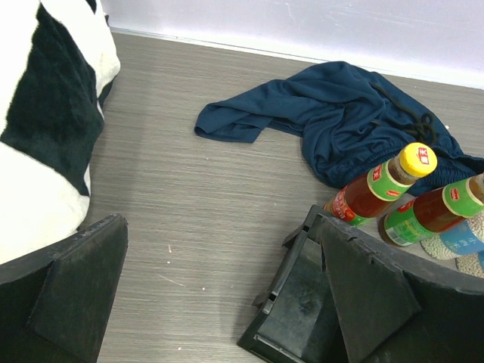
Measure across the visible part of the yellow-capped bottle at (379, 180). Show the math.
Real span: about 4.1 cm
Endpoints: (371, 170), (395, 200)
Apparent span = sqrt((395 - 371)^2 + (200 - 170)^2) = 38 px
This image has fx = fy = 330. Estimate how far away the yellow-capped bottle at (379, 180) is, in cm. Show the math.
Distance = focal length * real span / apparent span = 330 * 4.1 / 38 = 35.6 cm
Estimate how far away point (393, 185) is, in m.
0.335
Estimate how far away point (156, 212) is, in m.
0.444
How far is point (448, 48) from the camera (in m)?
0.590
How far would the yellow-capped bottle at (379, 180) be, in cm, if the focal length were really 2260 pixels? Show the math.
Distance = focal length * real span / apparent span = 2260 * 4.1 / 38 = 243.8 cm
